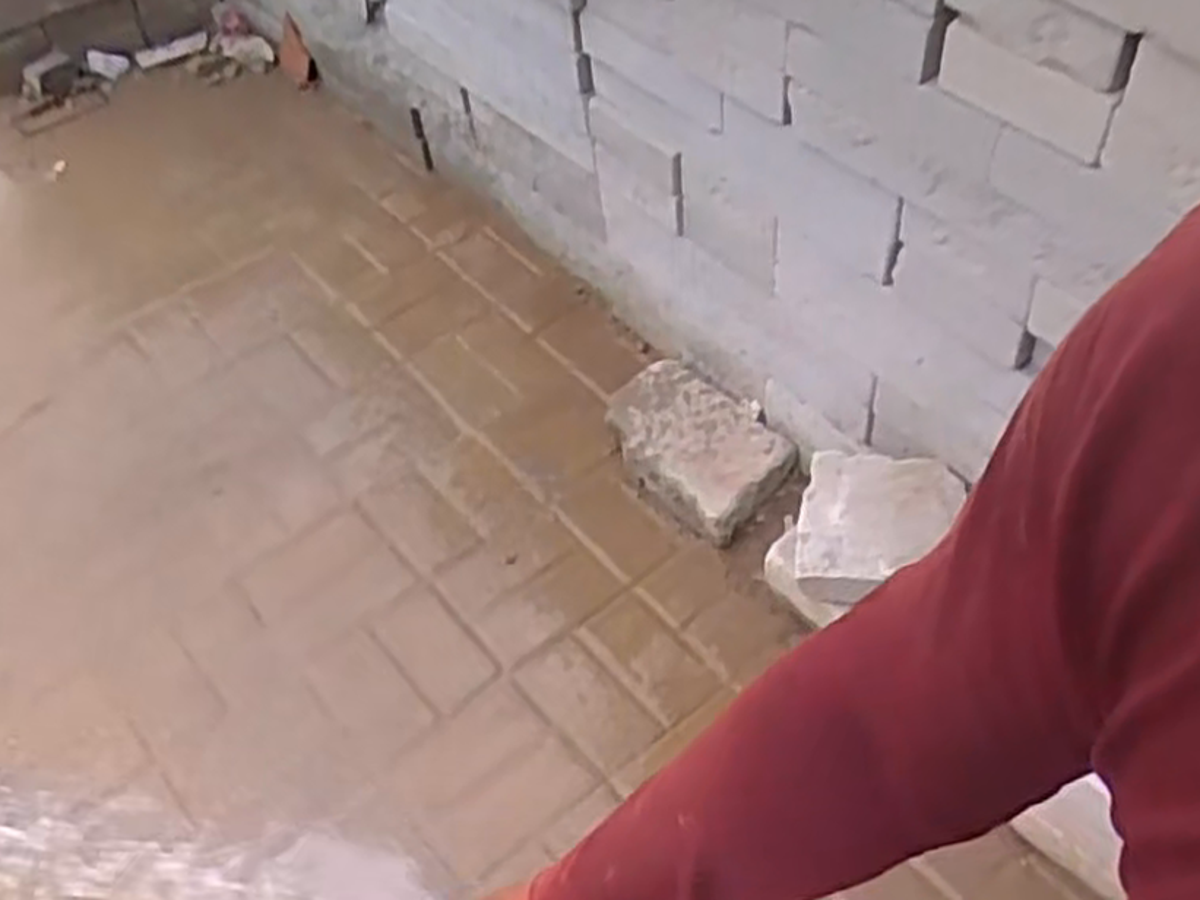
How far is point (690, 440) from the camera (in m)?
1.742
